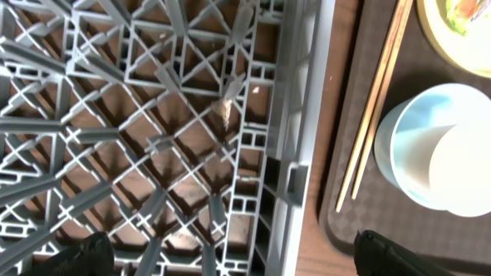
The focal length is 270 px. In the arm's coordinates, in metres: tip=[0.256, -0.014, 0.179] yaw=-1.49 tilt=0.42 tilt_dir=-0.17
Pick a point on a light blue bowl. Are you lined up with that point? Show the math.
Light blue bowl: at (450, 104)
Where the gripper would land: (210, 172)
Error right in the image ≈ 0.248 m
Error up in the image ≈ 0.075 m
Image right, in the arm's axes = (cos(yaw), sin(yaw)) = (cos(-1.49), sin(-1.49)) = (0.081, -0.997)
Image up, in the arm's axes = (-sin(yaw), cos(yaw)) = (0.997, 0.081)
Move = error right · image right + error up · image up = 0.248 · (0.081, -0.997) + 0.075 · (0.997, 0.081) = (0.095, -0.241) m
New position = tip + move = (0.256, -0.014) + (0.095, -0.241) = (0.351, -0.255) m
Length of the move = √(0.095² + (-0.241)²) = 0.259 m
Lined up (within 0.02 m)? 0.259 ≥ 0.02, so no
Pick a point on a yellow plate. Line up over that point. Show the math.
Yellow plate: at (468, 51)
Where the gripper would land: (210, 172)
Error right in the image ≈ 0.282 m
Error up in the image ≈ 0.136 m
Image right, in the arm's axes = (cos(yaw), sin(yaw)) = (cos(-1.49), sin(-1.49)) = (0.081, -0.997)
Image up, in the arm's axes = (-sin(yaw), cos(yaw)) = (0.997, 0.081)
Move = error right · image right + error up · image up = 0.282 · (0.081, -0.997) + 0.136 · (0.997, 0.081) = (0.158, -0.270) m
New position = tip + move = (0.256, -0.014) + (0.158, -0.270) = (0.414, -0.284) m
Length of the move = √(0.158² + (-0.270)²) = 0.313 m
Lined up already (within 0.02 m)? 0.313 ≥ 0.02, so no
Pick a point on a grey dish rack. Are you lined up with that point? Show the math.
Grey dish rack: at (2, 79)
Where the gripper would land: (210, 172)
Error right in the image ≈ -0.198 m
Error up in the image ≈ 0.090 m
Image right, in the arm's axes = (cos(yaw), sin(yaw)) = (cos(-1.49), sin(-1.49)) = (0.081, -0.997)
Image up, in the arm's axes = (-sin(yaw), cos(yaw)) = (0.997, 0.081)
Move = error right · image right + error up · image up = -0.198 · (0.081, -0.997) + 0.090 · (0.997, 0.081) = (0.074, 0.205) m
New position = tip + move = (0.256, -0.014) + (0.074, 0.205) = (0.330, 0.191) m
Length of the move = √(0.074² + 0.205²) = 0.218 m
Lined up (within 0.02 m)? 0.218 ≥ 0.02, so no
